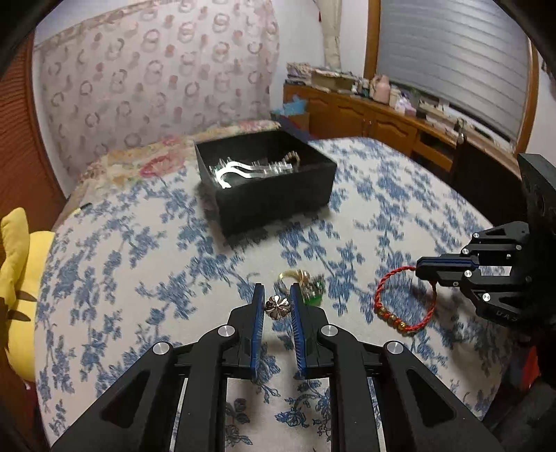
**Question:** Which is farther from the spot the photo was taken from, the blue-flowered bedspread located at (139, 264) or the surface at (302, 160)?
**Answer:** surface at (302, 160)

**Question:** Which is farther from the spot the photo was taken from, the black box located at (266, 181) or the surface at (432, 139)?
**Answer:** surface at (432, 139)

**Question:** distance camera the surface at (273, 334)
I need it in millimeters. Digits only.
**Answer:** 143

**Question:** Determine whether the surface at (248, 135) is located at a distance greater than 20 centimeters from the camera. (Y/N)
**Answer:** Y

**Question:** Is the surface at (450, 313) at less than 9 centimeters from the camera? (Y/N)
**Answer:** N

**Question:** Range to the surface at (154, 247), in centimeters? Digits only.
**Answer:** 19.5

